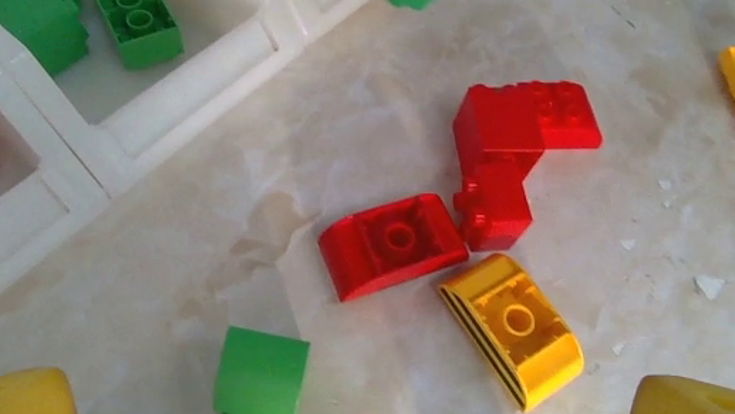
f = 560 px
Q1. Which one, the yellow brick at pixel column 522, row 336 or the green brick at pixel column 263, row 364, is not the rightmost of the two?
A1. The green brick.

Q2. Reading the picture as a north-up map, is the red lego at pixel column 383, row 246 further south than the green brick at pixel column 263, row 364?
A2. No.

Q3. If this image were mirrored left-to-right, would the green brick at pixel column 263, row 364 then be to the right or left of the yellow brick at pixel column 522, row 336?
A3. Right.

